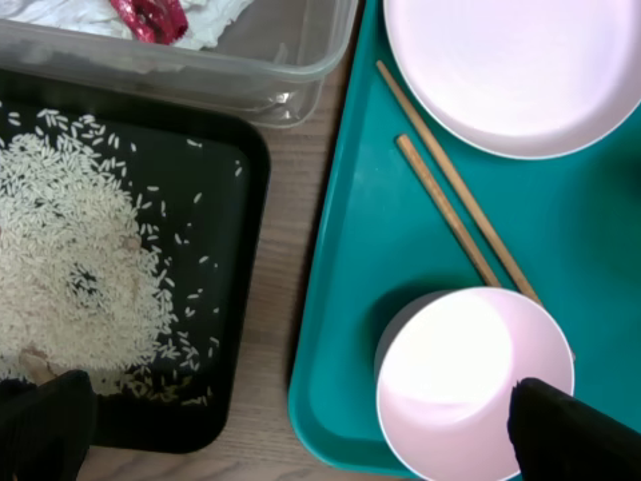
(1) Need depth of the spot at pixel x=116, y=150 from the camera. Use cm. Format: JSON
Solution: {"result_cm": 25.3}
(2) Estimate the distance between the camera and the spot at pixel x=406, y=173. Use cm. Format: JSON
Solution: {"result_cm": 28.5}
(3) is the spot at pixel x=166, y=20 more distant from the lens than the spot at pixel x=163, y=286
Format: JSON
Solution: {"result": false}
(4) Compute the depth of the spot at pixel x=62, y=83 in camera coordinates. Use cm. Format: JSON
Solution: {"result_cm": 22.0}
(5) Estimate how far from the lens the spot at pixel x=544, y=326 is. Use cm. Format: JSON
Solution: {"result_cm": 26.5}
